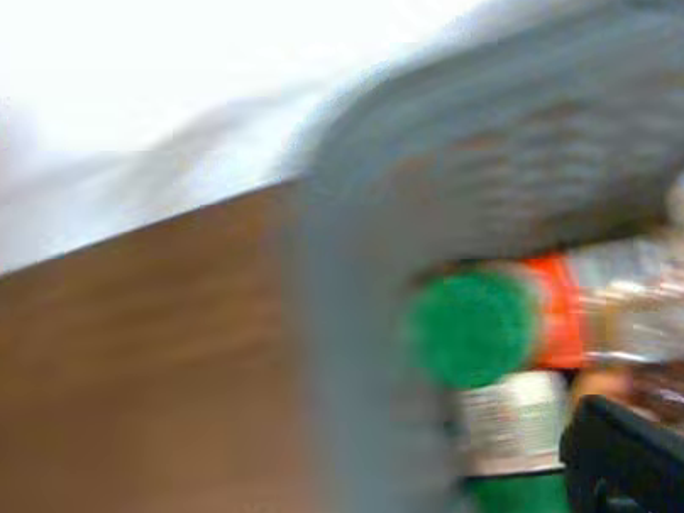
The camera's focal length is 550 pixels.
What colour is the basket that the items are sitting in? The basket is grey.
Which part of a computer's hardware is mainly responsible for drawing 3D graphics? The graphics card (GPU)
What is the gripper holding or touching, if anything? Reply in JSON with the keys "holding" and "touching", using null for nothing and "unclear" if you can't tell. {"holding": "unclear", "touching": "unclear"}
How far from the point at 576,65 is the spot @ 469,327? Answer in cm. Round it. Answer in a sentence. The distance from the spot @ 469,327 to the point at 576,65 is 15 cm.
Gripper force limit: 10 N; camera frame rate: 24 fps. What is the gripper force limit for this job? 10 N
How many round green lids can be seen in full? One
Tell me which of the spot @ 469,327 and the point at 461,264 is more distant from the lens. Answer in a sentence. In terms of distance to the camera, between the spot @ 469,327 and the point at 461,264 the larger belongs to the point at 461,264.
